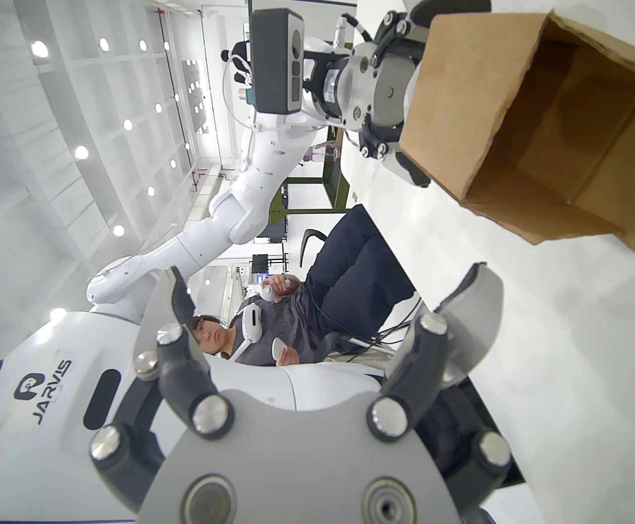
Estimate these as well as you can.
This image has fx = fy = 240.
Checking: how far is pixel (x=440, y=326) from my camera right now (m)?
0.074 metres

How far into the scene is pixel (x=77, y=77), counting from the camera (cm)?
366.1 centimetres

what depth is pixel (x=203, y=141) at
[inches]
275.8 inches

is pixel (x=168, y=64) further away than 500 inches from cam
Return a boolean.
false

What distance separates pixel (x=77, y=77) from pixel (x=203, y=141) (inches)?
135.7 inches

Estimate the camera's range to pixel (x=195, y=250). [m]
0.488 metres

